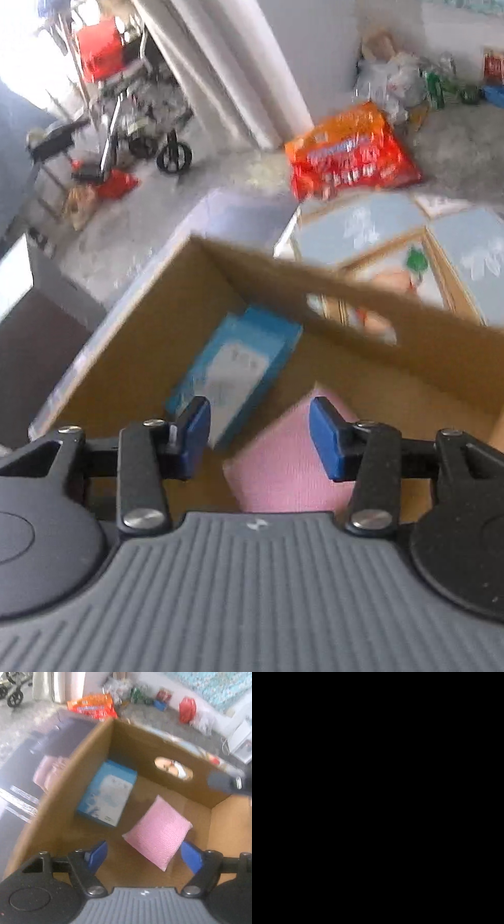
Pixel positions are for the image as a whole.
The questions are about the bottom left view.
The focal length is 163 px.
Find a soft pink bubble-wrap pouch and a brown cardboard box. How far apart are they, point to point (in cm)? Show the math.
Soft pink bubble-wrap pouch: at (157, 830), depth ≈ 27.4 cm
Brown cardboard box: at (227, 828), depth ≈ 28.1 cm
Gap in the image plane ≈ 13.8 cm
Depth gap = 28.1 - 27.4 = 0.7 cm
Total distance = √(gap in the image plane² + depth gap²) = √(13.8² + 0.7²) = 13.8 cm
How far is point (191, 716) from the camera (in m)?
1.367
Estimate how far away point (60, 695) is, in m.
0.972
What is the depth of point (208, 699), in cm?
127.7
